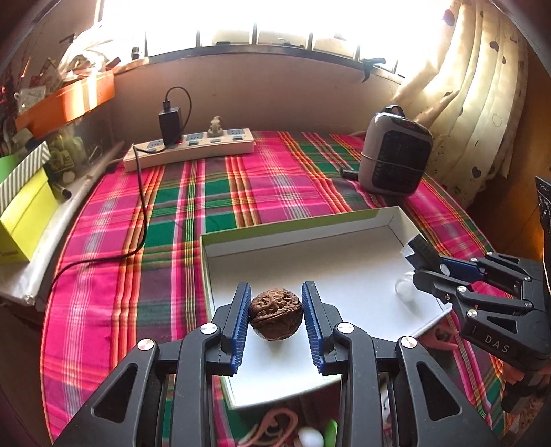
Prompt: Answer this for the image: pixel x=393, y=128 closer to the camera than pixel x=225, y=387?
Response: No

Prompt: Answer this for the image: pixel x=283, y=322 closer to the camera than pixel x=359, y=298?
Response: Yes

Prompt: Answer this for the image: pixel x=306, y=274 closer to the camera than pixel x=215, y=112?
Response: Yes

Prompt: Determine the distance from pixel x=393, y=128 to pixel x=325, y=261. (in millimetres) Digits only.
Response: 209

